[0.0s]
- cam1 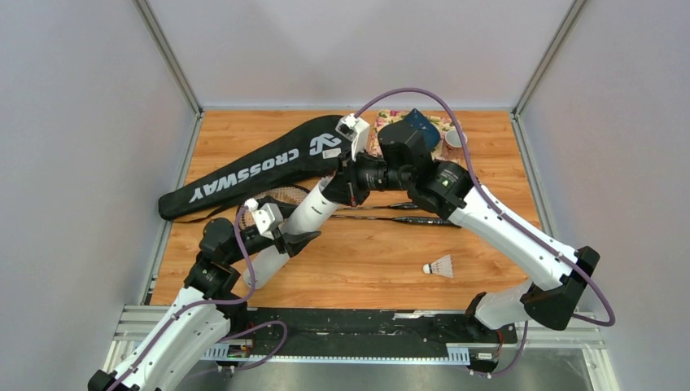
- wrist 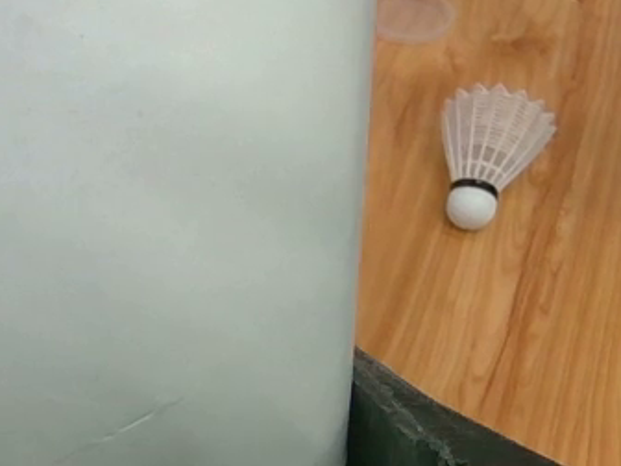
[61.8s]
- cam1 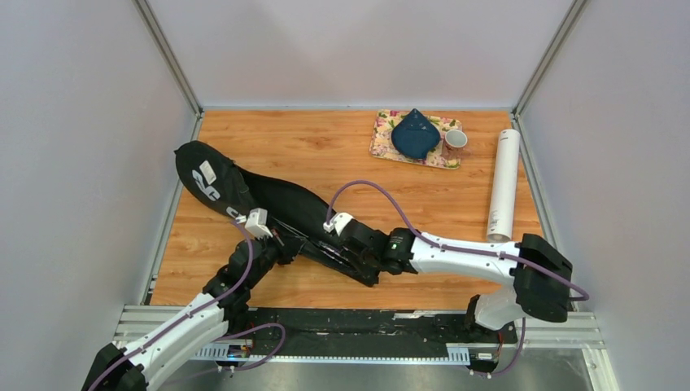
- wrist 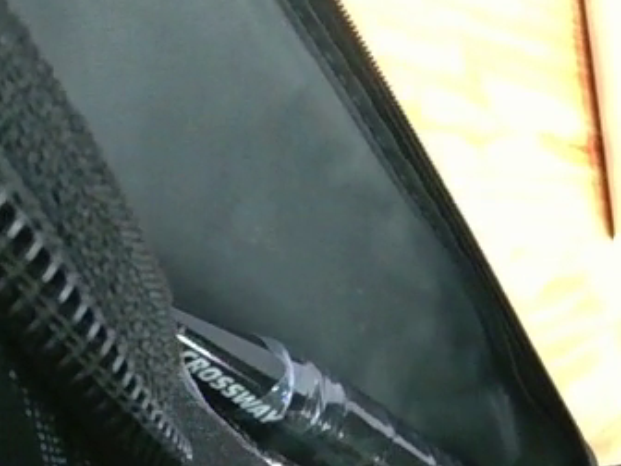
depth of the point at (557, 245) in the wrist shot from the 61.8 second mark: 52.8 centimeters
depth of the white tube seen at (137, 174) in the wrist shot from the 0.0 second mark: 8.1 centimeters
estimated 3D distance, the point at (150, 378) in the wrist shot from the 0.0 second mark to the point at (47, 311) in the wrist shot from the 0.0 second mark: 1.3 centimeters
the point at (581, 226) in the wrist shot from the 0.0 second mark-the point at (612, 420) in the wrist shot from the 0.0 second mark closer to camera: The point at (612, 420) in the wrist shot from the 0.0 second mark
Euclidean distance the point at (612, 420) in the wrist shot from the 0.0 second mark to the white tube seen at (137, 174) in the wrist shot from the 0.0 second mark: 37.8 centimeters
